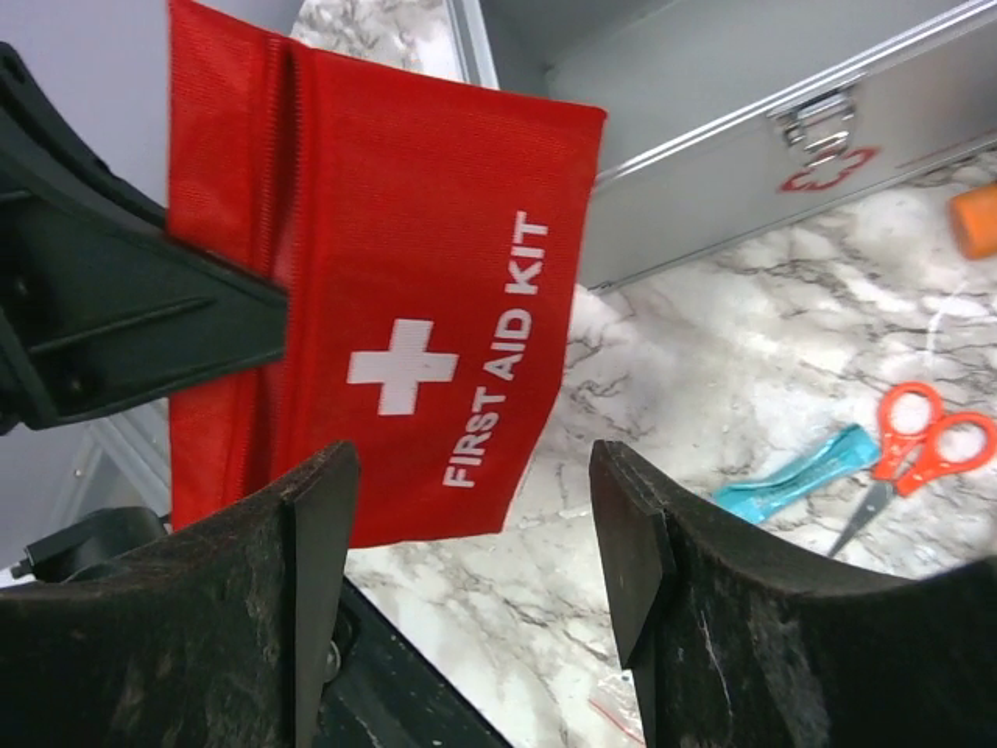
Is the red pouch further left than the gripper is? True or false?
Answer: True.
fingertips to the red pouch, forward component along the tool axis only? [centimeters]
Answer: 6.0
